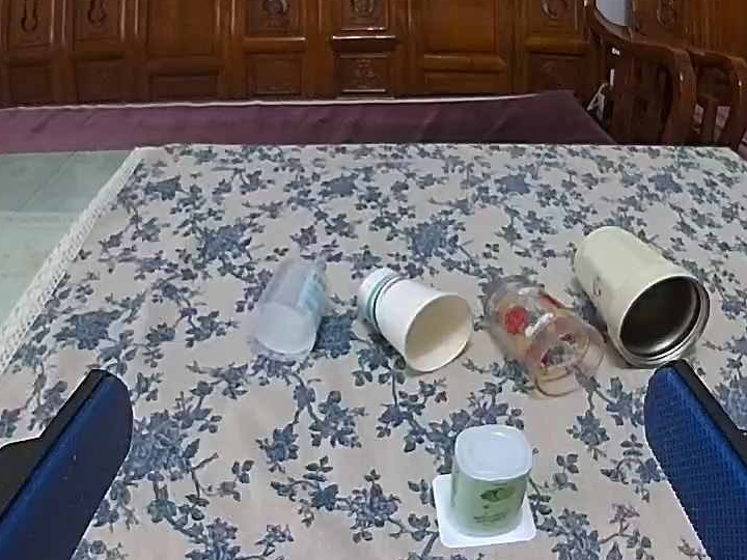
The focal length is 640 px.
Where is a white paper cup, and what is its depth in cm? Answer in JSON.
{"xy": [422, 322], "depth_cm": 50.1}
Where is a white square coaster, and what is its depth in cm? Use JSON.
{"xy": [451, 532], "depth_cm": 36.9}
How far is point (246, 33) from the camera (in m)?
1.554
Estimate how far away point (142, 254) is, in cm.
67.5
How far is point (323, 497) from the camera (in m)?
0.394
